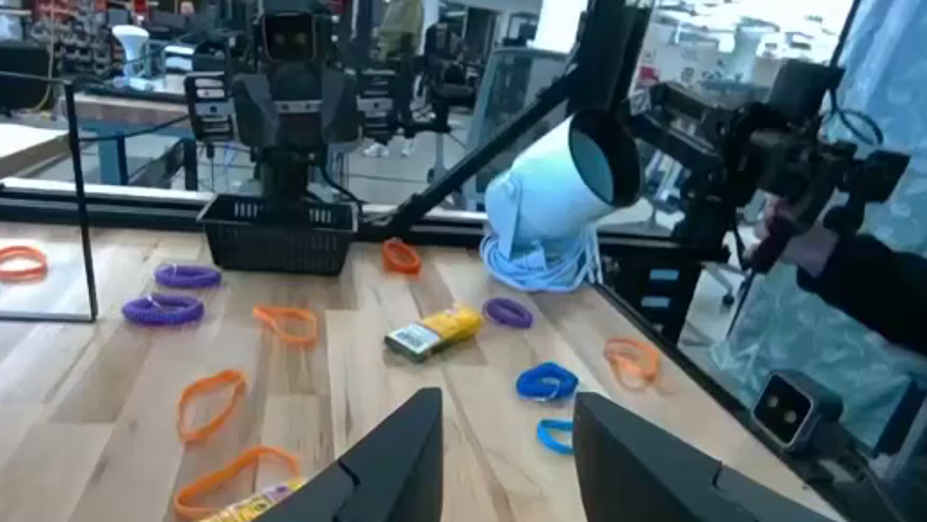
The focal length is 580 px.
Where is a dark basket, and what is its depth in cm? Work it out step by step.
Position in the image: (292, 237)
Edges: (206, 229), (351, 241)
Apparent span = √((351 - 206)² + (241 - 229)²) = 145 px
Physical span ≈ 14.2 cm
Depth = focal length × physical span / apparent span = 580 × 14.2 / 145 = 56.8 cm
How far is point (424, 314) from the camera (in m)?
0.56
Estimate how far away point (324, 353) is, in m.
0.47
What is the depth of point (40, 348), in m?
0.42
